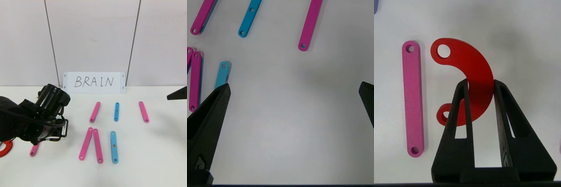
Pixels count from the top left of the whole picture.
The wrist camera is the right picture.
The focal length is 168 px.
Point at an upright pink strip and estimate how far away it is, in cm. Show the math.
Pixel: (412, 98)
Endpoints: (410, 40), (415, 157)
Size in pixels = √((415 − 410)² + (157 − 40)²) = 117 px
True size ≈ 12.9 cm
Depth = focal length × true size / size in pixels = 168 × 12.9 / 117 = 18.5 cm
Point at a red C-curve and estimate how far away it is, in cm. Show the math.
Pixel: (465, 56)
Endpoints: (446, 38), (488, 105)
Size in pixels = √((488 − 446)² + (105 − 38)²) = 79 px
True size ≈ 5.9 cm
Depth = focal length × true size / size in pixels = 168 × 5.9 / 79 = 12.5 cm
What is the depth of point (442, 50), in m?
0.18
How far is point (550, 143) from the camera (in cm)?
18.4
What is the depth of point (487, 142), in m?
0.19
